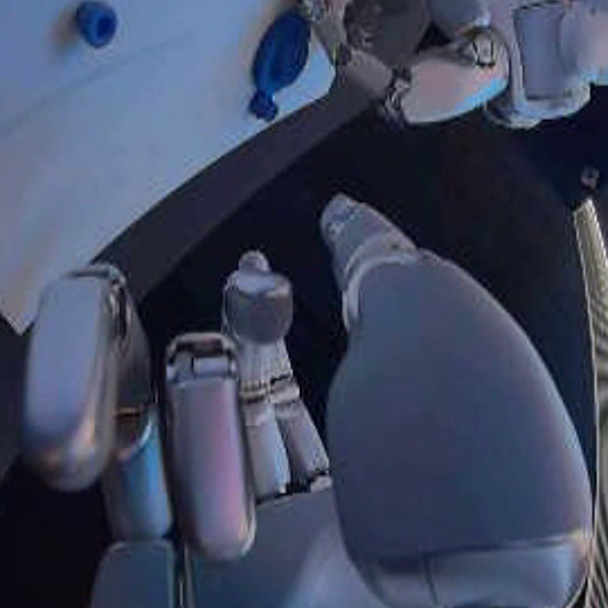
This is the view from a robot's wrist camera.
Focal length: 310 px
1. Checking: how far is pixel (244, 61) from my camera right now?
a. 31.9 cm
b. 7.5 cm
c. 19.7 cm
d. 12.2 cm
c
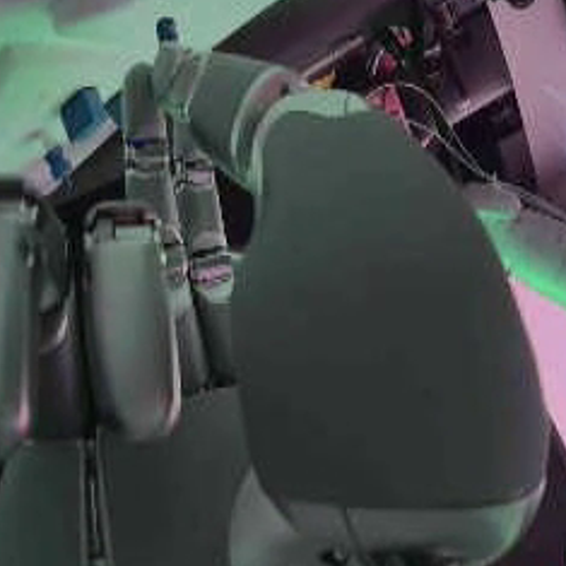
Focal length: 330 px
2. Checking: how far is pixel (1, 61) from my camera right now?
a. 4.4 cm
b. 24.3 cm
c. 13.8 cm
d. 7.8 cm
d
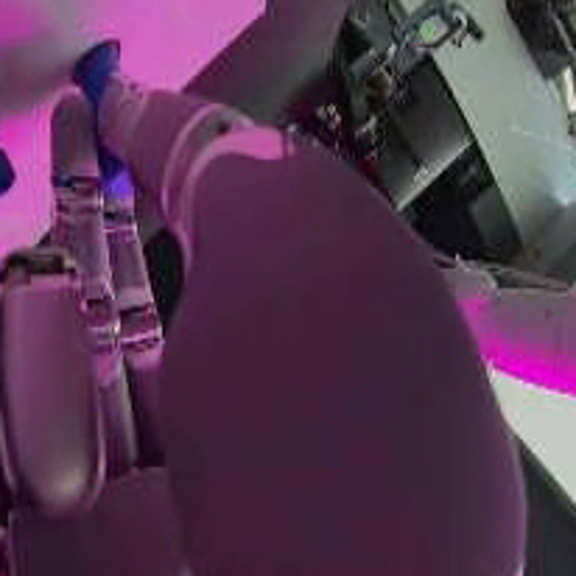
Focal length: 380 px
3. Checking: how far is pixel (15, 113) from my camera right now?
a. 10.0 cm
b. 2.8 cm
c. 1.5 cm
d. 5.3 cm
a
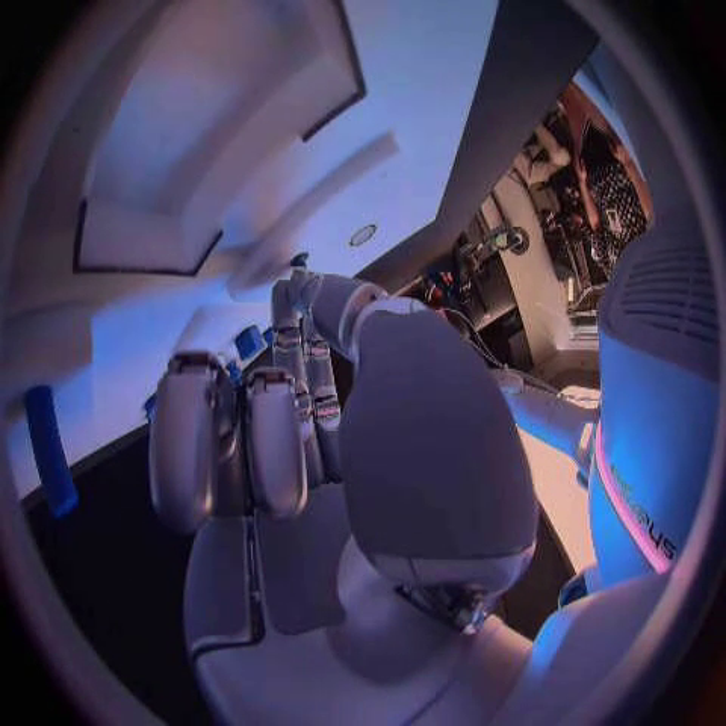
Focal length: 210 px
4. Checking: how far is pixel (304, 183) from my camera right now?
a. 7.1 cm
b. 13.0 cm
a
